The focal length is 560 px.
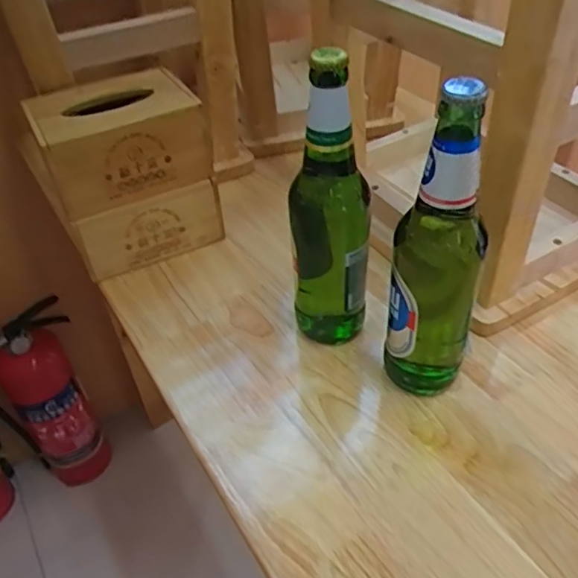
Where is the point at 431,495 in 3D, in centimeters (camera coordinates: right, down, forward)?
(10.7, 15.5, 42.4)

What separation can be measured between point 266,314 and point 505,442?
0.252 meters

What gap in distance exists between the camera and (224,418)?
485mm

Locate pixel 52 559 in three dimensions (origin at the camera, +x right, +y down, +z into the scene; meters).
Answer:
(-0.520, 0.595, 1.241)

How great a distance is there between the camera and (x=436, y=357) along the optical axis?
46.8 centimetres

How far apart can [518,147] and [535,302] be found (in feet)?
0.600

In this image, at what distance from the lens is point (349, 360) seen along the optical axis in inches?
20.77

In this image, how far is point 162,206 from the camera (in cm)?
60.0

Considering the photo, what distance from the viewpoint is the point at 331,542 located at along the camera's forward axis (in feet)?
1.327

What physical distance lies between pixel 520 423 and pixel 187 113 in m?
0.414

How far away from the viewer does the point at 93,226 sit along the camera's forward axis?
0.580 meters

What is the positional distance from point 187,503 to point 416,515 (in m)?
0.974

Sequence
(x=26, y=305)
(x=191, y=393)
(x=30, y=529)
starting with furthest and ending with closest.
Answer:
(x=30, y=529)
(x=26, y=305)
(x=191, y=393)

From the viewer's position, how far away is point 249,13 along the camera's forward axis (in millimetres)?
712

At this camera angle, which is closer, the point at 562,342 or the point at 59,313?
the point at 562,342

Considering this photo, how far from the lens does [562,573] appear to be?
377 mm

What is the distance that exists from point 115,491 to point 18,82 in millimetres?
984

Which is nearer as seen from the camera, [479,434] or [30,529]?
[479,434]

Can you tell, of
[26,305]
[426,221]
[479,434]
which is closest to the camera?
[426,221]

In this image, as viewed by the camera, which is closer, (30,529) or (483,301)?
(483,301)

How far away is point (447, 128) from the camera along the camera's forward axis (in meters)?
0.357

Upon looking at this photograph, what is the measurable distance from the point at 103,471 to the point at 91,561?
0.193 m

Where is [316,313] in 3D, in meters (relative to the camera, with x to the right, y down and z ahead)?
(0.027, 0.024, 0.551)
